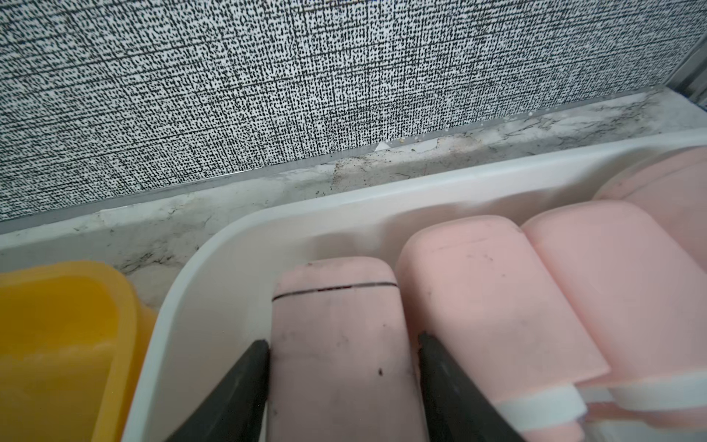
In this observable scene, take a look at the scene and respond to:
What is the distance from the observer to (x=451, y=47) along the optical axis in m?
0.24

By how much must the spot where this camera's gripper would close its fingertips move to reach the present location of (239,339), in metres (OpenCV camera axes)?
(-0.062, 0.018, 0.050)

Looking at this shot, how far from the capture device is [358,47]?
0.735ft

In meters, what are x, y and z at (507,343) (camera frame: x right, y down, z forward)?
(0.054, 0.040, 0.082)

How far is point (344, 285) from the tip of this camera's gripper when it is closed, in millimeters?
29

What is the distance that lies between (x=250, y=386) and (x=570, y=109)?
0.37 meters

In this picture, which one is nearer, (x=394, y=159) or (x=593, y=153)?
(x=593, y=153)

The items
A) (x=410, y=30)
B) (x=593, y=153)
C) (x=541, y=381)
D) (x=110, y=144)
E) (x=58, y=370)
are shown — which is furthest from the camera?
(x=110, y=144)

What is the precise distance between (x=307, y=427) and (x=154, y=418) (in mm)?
63

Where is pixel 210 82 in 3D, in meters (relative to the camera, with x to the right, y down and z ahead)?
(-0.121, -0.112, 0.224)

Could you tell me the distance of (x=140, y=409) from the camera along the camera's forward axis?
87 mm

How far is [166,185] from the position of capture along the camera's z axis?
0.29m

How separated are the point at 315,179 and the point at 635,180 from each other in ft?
0.70

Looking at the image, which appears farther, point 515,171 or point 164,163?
point 164,163

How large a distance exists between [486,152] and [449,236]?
0.597 ft

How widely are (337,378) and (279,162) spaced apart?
25.1cm

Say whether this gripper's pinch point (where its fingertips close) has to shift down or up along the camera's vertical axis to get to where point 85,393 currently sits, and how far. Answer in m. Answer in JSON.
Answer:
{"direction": "down", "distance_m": 0.057}

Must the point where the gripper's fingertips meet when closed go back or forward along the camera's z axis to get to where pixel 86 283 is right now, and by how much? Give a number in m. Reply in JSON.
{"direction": "forward", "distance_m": 0.032}

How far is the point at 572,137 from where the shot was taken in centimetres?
24.4

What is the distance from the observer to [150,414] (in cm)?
8.9

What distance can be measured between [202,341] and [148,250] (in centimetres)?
14.3

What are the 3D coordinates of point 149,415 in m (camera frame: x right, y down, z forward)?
(-0.070, 0.067, 0.088)

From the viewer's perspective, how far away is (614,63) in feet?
0.91

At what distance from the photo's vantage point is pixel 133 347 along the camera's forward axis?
0.10 meters

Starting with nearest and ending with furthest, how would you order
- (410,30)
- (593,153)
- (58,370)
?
1. (593,153)
2. (58,370)
3. (410,30)

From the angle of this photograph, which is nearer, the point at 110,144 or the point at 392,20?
the point at 392,20

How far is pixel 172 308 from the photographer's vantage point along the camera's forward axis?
109mm
